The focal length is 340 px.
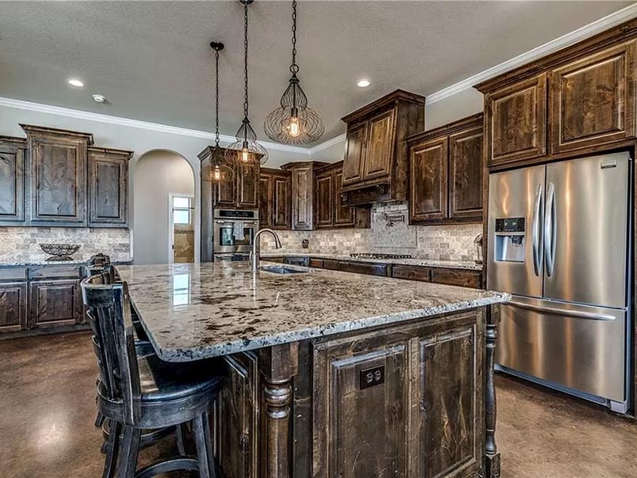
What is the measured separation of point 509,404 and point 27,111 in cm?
628

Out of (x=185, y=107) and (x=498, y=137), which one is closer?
(x=498, y=137)

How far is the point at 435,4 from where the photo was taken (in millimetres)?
2602

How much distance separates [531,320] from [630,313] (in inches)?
23.4

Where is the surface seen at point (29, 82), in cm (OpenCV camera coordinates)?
(-329, -178, 380)

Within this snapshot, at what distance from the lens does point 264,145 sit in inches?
249

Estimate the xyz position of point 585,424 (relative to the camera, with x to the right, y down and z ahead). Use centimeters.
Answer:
(171, 119, 227)

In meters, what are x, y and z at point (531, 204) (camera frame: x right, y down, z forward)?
(1.67, -0.27, 2.78)

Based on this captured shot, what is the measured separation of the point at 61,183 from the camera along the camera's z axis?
14.3 ft

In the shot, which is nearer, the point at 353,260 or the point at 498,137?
the point at 498,137

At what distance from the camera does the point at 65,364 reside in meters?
3.20

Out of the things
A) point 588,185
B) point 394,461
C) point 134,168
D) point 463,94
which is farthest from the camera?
point 134,168

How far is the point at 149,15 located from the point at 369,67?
2.05 meters

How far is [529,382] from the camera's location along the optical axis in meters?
2.91

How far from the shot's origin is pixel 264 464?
42.4 inches

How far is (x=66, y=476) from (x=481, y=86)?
4.00 m

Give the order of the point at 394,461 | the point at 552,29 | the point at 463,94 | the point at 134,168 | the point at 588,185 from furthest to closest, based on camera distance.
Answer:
the point at 134,168
the point at 463,94
the point at 552,29
the point at 588,185
the point at 394,461

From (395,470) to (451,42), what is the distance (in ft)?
10.8

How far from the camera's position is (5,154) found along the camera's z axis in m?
4.06

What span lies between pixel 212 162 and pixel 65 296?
2697 mm

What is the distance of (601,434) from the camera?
215cm

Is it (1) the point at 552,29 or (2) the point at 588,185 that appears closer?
(2) the point at 588,185

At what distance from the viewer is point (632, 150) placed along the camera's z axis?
2.33 m
